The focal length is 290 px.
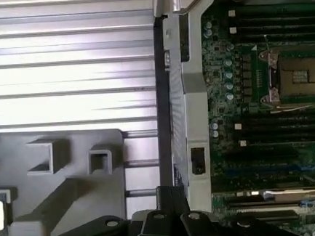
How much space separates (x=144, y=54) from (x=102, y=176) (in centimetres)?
16.8

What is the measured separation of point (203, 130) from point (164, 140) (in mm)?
156

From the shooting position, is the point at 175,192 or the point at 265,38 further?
the point at 265,38

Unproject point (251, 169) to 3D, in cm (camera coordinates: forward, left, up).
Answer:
(36.5, -11.8, -6.5)

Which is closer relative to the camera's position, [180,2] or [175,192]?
[175,192]

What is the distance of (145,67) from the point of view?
37.1 centimetres

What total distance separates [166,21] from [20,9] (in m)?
0.199

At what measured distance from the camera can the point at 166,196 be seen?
0.136m

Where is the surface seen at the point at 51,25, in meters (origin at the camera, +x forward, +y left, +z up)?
(0.365, 0.138, 0.122)

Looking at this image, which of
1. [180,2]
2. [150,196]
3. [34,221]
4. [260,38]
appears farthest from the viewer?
[150,196]

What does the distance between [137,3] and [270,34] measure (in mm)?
173

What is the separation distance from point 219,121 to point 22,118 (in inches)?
10.04

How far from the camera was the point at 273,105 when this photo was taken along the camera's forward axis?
360mm

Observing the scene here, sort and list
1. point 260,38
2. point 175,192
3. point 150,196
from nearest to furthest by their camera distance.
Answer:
1. point 175,192
2. point 260,38
3. point 150,196

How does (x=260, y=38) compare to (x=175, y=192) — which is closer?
(x=175, y=192)

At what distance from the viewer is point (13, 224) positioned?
23.1 cm

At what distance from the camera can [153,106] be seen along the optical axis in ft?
1.232

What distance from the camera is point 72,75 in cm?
36.9

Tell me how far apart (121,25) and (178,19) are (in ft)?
0.547

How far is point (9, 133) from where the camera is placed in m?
0.366

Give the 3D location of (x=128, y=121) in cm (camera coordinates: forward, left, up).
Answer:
(37.6, 3.8, -0.5)

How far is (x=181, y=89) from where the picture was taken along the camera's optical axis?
0.722ft

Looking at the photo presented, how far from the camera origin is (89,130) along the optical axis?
37.2 centimetres
